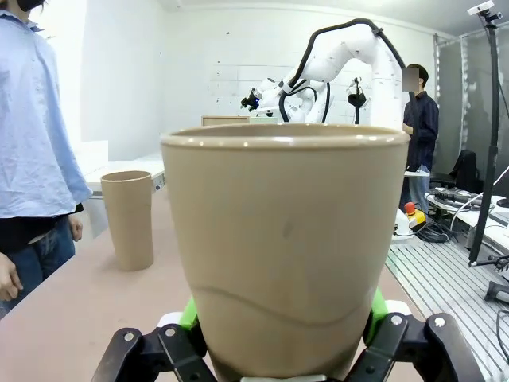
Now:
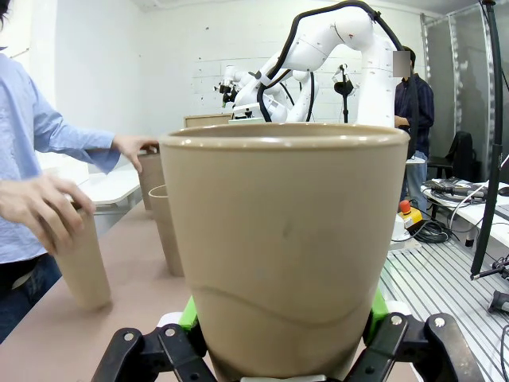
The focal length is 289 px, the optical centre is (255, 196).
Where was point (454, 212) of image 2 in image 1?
[455, 215]
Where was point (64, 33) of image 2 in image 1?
[93, 23]
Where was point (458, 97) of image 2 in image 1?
[465, 117]
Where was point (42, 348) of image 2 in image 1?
[82, 294]
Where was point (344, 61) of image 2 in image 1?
[358, 74]
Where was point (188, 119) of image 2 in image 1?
[205, 119]
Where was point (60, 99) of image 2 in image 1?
[84, 87]
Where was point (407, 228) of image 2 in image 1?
[411, 228]
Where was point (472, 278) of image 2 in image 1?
[470, 267]
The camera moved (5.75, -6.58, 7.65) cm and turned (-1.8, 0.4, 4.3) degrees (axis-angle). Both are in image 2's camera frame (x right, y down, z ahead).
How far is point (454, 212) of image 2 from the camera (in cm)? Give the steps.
In image 1: (455, 215)
Lens distortion: too large to triangulate
Depth by eye ≈ 84.3 cm
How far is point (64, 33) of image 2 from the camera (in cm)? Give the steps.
In image 1: (93, 23)
Lens distortion: too large to triangulate
Depth by eye ≈ 150.5 cm
